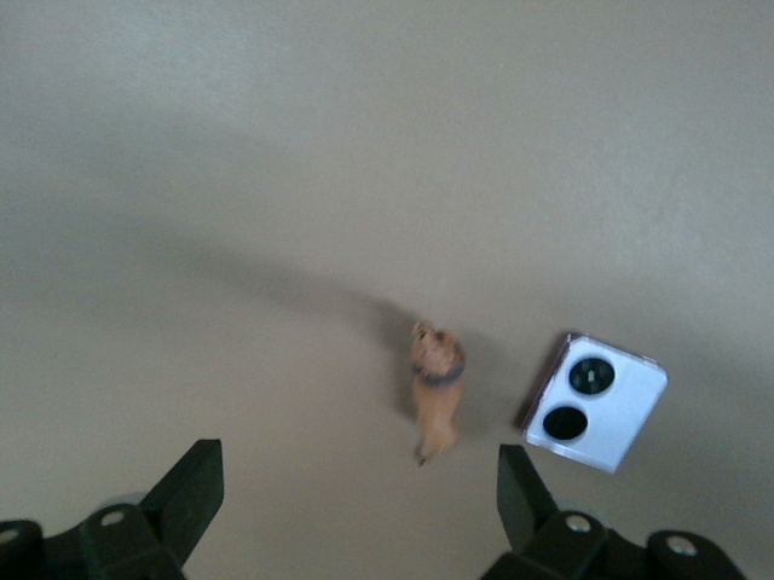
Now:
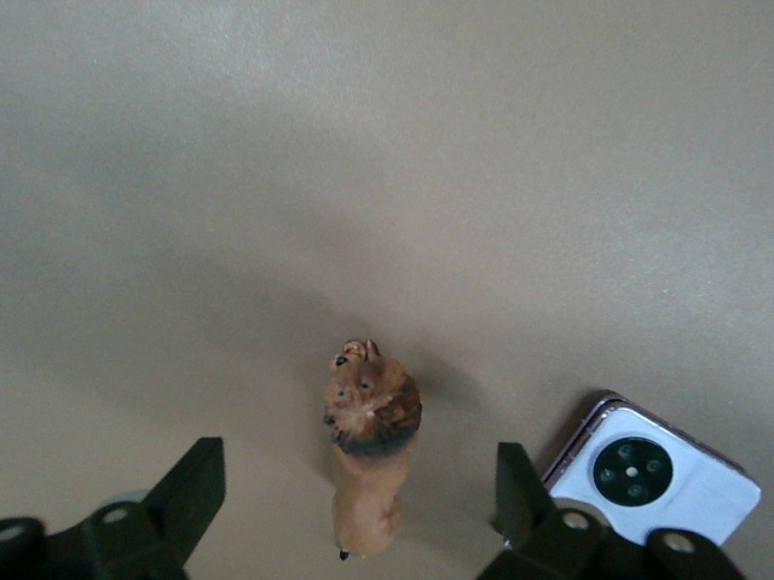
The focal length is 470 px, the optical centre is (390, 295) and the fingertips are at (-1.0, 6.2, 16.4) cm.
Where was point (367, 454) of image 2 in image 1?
[439, 385]
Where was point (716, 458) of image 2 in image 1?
[640, 360]
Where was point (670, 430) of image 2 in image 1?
[612, 348]
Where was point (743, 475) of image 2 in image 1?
[656, 367]
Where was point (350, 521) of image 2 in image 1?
[432, 427]
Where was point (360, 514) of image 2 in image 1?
[438, 422]
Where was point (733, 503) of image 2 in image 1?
[651, 384]
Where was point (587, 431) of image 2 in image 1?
[562, 356]
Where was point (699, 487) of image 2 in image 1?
[631, 378]
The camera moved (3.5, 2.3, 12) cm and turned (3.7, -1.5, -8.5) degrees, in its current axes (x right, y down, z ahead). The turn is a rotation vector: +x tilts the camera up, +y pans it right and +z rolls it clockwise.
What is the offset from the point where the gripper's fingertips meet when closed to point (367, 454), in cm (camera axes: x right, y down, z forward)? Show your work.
Same point in image 1: (439, 385)
Lens distortion: small
Without the rotation = (439, 385) rotated by (-3.7, 1.5, 8.5) degrees = (436, 424)
Parallax in x = 436 − 367 = 69 px
Pixels from centre = 436 − 390 = 46 px
Depth = (focal length × move right − pixels from centre × move ahead) / parallax = (470 × 3.5 − 46 × 12) / 69 = (1645 − 552) / 69 = 1093 / 69 = 15.8 cm
Right of the camera = (x − centre x) × depth / focal length = (367 − 390) × 15.8 / 470 = -0.8 cm
Down from the camera = (y − centre y) × depth / focal length = (454 − 295) × 15.8 / 470 = 5.3 cm
Offset = (right, down, depth) − fingertips = (-0.8, 5.3, 15.8) − (-1.0, 6.2, 16.4) = (0.2, -0.9, -0.6) cm
Between the fingers? yes
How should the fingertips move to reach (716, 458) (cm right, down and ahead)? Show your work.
Same point in image 1: (640, 360)
Lens distortion: small
Without the rotation = (640, 360) rotated by (-3.7, 1.5, 8.5) degrees = (645, 431)
Parallax in x = 645 − 716 = -71 px
Pixels from centre = 645 − 390 = 255 px
Depth = (focal length × move right − pixels from centre × move ahead) / parallax = (470 × 3.5 − 255 × 12) / (-71) = (1645 − 3060) / (-71) = -1415 / (-71) = 19.9 cm
Right of the camera = (x − centre x) × depth / focal length = (716 − 390) × 19.9 / 470 = 13.8 cm
Down from the camera = (y − centre y) × depth / focal length = (458 − 295) × 19.9 / 470 = 6.9 cm
Offset = (right, down, depth) − fingertips = (13.8, 6.9, 19.9) − (-1.0, 6.2, 16.4) = (14.8, 0.7, 3.5) cm
Between the fingers? no
